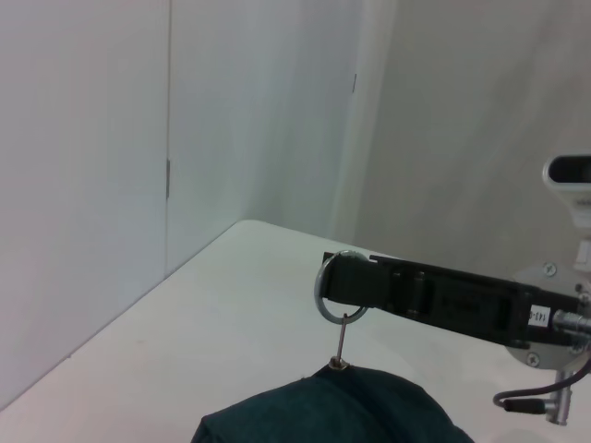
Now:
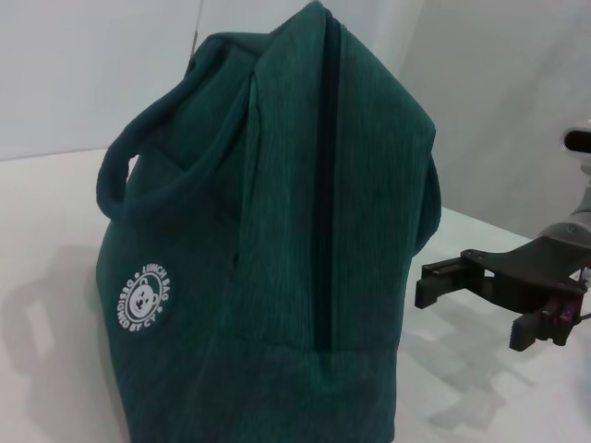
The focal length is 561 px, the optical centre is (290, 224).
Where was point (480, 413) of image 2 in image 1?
out of view
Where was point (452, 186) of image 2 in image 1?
[460, 185]
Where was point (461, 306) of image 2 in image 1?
out of view
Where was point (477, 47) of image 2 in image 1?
[467, 32]
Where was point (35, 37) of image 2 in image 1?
out of view
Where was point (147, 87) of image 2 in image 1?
[112, 264]
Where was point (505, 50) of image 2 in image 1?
[499, 31]
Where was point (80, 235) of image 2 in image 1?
out of view
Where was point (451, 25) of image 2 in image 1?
[434, 12]
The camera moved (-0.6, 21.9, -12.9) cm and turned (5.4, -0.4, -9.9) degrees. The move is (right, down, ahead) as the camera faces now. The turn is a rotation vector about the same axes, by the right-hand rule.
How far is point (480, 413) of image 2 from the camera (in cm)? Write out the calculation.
Same point in image 1: out of view, so can't triangulate
Depth by eye ≈ 39.5 cm
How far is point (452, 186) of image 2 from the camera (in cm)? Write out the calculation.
Same point in image 1: (460, 185)
Lens distortion: small
With the camera's turn undone = (460, 185) rotated by (-5.4, 0.4, 9.9) degrees = (464, 268)
Parallax in y = 268 − 186 = 82 px
Pixels from centre = 268 − 224 = 44 px
Depth = (focal length × move down − pixels from centre × move ahead) ÷ parallax = (561 × 21.9 − 44 × (-12.9)) ÷ 82 = (12285.9 − (-567.6)) ÷ 82 = 12853.5 ÷ 82 = 156.8 cm
